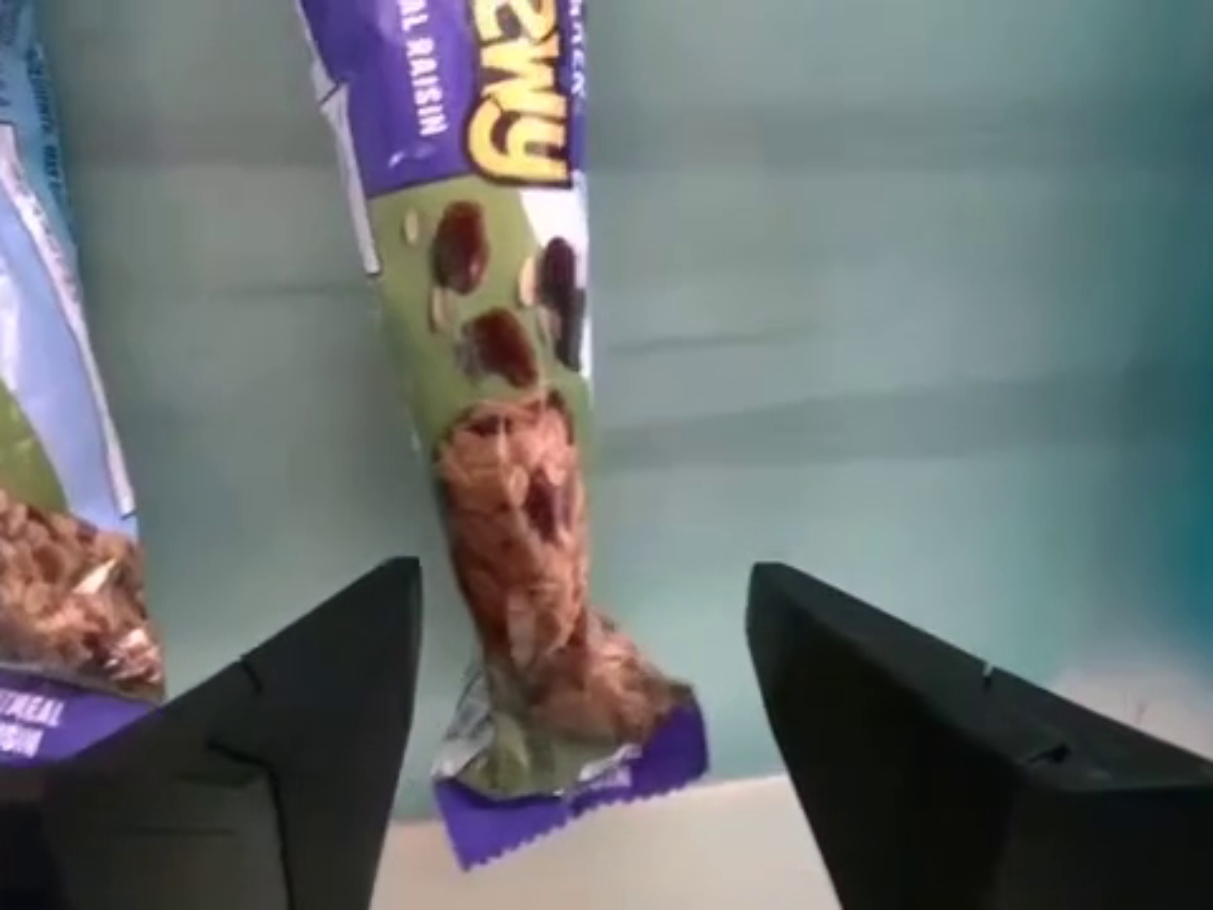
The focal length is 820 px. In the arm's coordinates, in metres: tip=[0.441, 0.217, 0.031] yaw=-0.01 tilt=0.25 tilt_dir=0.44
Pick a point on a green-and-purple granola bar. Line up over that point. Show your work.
Green-and-purple granola bar: at (509, 481)
Where the gripper would land: (603, 603)
Offset right in the picture ~ -0.013 m
Offset up in the picture ~ 0.019 m
Picture right, in the arm's axes = (cos(yaw), sin(yaw)) = (cos(-0.01), sin(-0.01)) = (1.000, -0.010)
Picture up, in the arm's axes = (-sin(yaw), cos(yaw)) = (0.010, 1.000)
Move = offset right * picture right + offset up * picture up = -0.013 * (1.000, -0.010) + 0.019 * (0.010, 1.000) = (-0.013, 0.019) m
New position = tip + move = (0.441, 0.217) + (-0.013, 0.019) = (0.428, 0.236) m
Distance to move = sqrt((-0.013)**2 + 0.019**2) = 0.023 m
Already lined up (within 0.02 m)? 0.023 >= 0.02, so no
